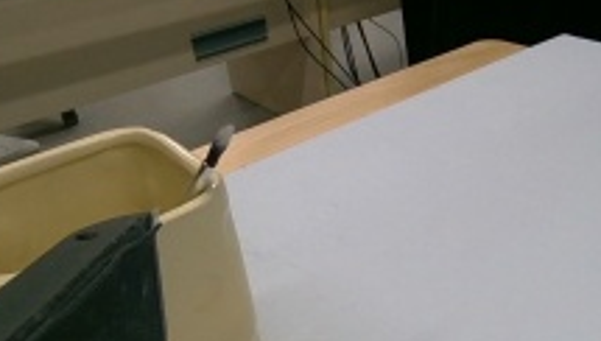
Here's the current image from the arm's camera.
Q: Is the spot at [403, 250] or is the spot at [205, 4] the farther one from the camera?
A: The spot at [205, 4].
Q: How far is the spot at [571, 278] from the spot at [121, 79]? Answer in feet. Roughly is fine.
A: Approx. 4 feet.
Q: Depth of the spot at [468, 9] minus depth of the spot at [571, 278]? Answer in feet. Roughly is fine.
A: Approx. 4 feet.
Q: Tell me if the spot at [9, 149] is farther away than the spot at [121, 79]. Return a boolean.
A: True
